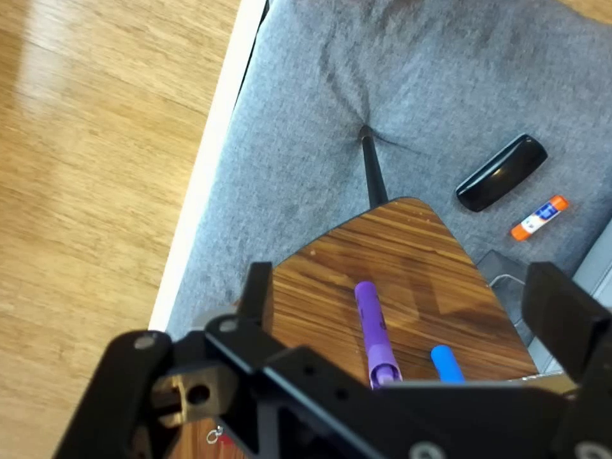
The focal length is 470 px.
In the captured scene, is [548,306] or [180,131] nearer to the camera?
[548,306]

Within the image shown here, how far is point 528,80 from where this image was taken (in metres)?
0.74

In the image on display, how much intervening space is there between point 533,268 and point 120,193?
54.24 inches

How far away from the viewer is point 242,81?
882 millimetres

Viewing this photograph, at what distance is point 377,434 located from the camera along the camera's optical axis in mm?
73

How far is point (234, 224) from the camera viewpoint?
911 mm

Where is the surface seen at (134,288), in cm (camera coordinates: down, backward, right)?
(18.6, -148.2, -54.2)

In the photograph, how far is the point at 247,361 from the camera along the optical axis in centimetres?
10.1

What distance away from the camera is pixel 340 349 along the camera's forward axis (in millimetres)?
402

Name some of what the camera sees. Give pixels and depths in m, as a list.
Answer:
- upright purple bottle [373, 326]: 0.324 m

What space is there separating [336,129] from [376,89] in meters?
0.10

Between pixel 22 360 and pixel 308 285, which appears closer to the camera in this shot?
pixel 308 285

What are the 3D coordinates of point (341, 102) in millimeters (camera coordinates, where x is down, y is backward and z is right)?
(-219, -806, 61)

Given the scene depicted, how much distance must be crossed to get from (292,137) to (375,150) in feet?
0.50

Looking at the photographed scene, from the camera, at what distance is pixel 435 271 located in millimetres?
373

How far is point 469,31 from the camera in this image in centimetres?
73.6

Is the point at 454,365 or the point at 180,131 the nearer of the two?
the point at 454,365

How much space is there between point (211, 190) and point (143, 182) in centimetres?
52.1
